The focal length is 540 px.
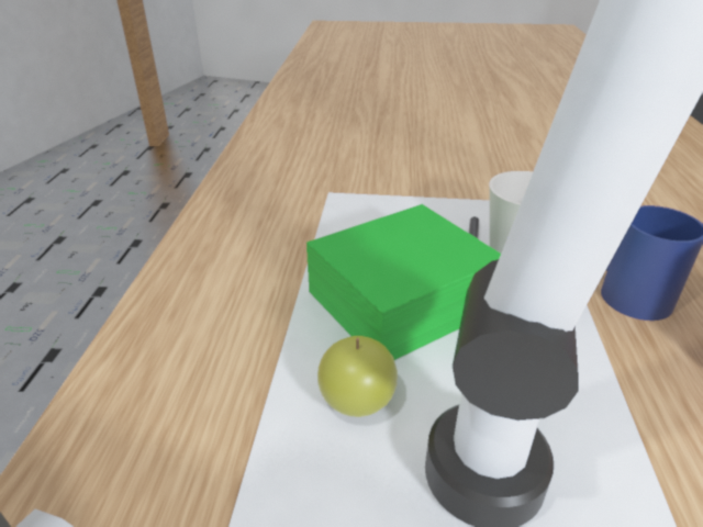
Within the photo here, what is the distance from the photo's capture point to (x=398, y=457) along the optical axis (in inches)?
15.85

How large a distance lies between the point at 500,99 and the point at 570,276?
931 millimetres

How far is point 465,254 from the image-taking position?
513 millimetres

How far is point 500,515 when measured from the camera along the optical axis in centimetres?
34.2

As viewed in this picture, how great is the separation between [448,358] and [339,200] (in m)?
0.319

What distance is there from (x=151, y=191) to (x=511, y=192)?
223.4cm

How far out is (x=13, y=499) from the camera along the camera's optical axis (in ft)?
1.236

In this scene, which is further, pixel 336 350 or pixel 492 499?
pixel 336 350

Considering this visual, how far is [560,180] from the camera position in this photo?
235mm

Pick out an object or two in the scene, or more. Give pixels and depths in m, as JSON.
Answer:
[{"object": "mug", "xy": [653, 262], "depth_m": 0.499}, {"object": "box", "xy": [397, 277], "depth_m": 0.482}]

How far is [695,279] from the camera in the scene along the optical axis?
1.935 ft

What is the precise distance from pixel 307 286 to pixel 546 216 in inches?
14.20

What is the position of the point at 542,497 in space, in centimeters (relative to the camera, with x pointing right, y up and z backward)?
(12.3, -15.2, -35.0)

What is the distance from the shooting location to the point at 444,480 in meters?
0.352

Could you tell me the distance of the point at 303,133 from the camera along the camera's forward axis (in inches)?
37.15

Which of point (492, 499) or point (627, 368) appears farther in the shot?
point (627, 368)

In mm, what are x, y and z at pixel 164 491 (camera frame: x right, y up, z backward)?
(-132, -161, -382)

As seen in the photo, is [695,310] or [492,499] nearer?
[492,499]
